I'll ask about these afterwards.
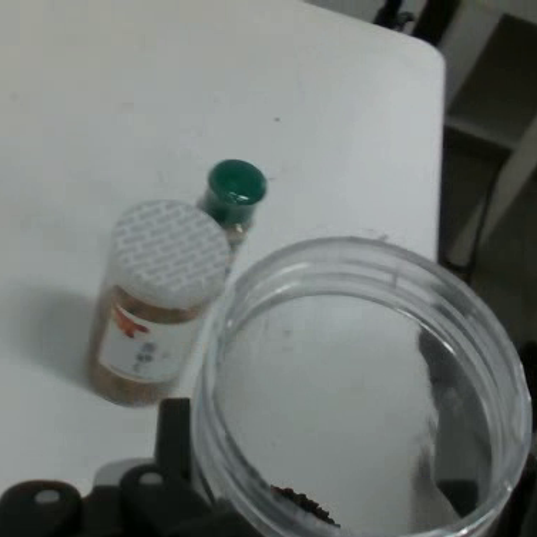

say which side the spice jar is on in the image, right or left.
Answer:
Left
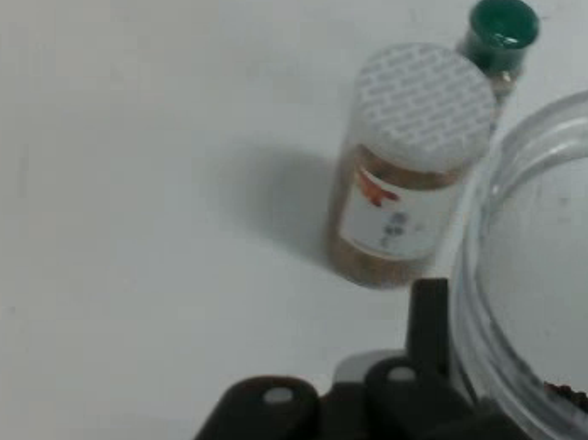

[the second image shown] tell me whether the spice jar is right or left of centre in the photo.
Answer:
Right
